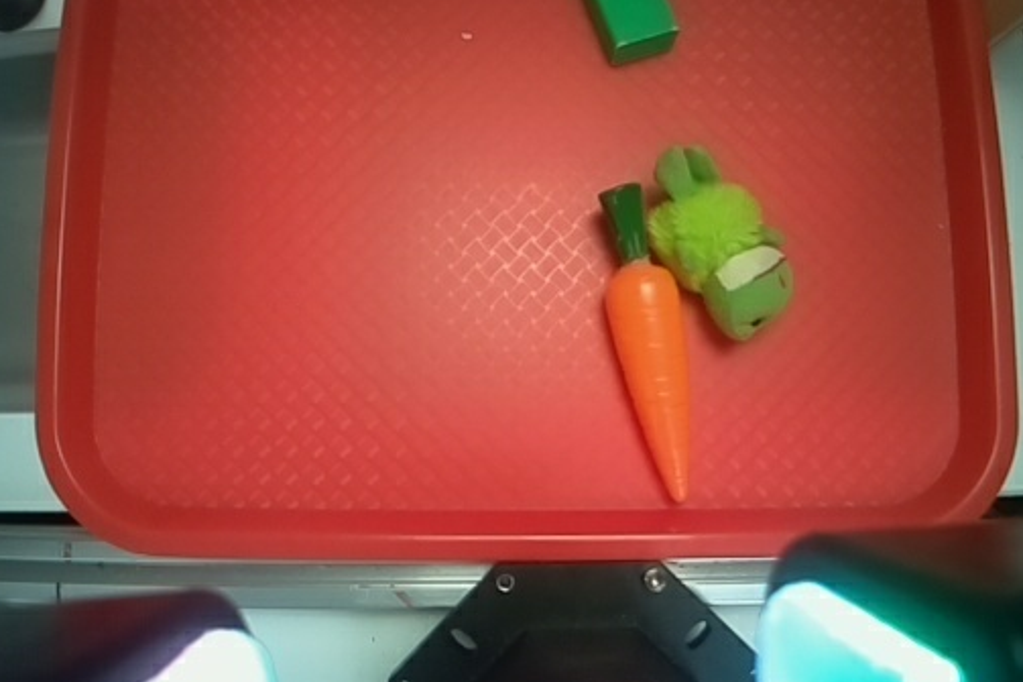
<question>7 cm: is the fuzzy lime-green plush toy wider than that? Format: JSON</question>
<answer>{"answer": false}</answer>
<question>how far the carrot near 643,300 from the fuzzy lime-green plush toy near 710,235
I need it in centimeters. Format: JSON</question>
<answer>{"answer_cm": 3.5}</answer>
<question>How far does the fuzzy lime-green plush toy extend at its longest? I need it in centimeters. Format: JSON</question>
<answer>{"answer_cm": 7.5}</answer>
